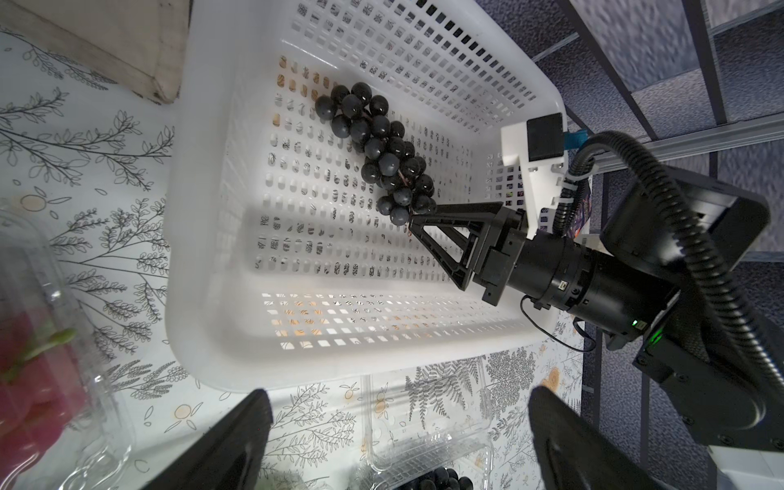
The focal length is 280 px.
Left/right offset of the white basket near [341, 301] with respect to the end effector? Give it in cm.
4.8 cm left.
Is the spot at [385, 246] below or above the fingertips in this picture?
Above.
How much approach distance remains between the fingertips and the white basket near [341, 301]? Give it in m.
0.133 m.
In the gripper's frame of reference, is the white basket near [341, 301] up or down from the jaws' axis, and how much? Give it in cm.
6.5 cm down.
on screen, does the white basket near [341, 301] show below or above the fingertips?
Above.
